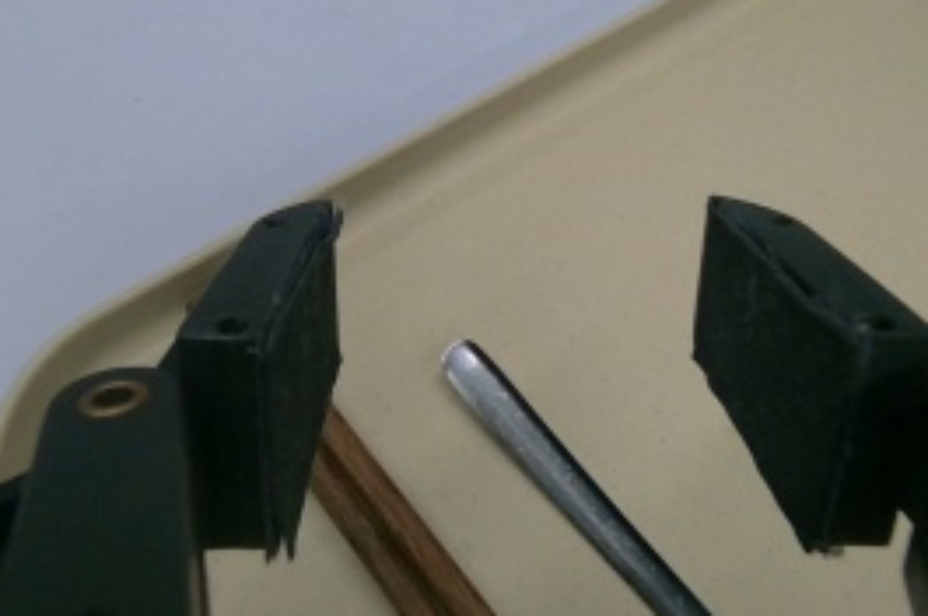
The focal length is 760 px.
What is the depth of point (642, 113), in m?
0.210
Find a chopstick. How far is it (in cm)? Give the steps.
Pixel: (390, 530)
Endpoints: (363, 563), (422, 519)
Size in pixels = sqrt((422 - 363)**2 + (563 - 519)**2) = 74 px
True size ~ 1.3 cm
Depth = focal length * true size / size in pixels = 760 * 1.3 / 74 = 13.4 cm
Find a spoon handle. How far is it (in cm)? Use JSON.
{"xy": [523, 432], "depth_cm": 15.7}
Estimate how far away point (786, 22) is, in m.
0.232
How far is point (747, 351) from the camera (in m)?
0.089
